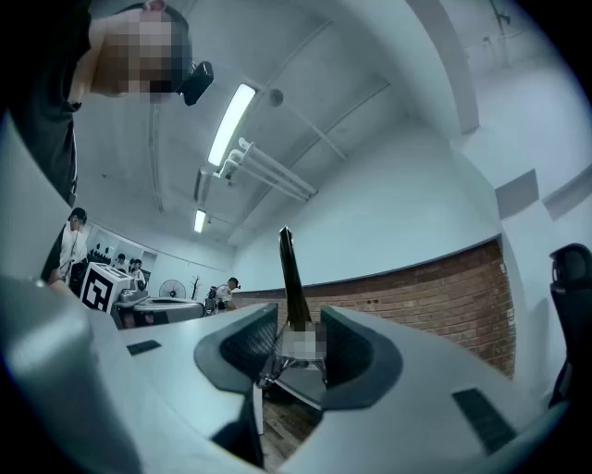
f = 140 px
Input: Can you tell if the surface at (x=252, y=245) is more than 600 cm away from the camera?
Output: no
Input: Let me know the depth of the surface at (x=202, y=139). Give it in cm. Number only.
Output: 174.1
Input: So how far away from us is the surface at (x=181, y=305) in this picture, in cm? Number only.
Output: 15.0
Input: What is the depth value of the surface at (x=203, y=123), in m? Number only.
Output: 1.516
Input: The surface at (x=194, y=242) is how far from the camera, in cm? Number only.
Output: 396.2
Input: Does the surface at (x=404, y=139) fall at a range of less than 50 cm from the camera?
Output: no
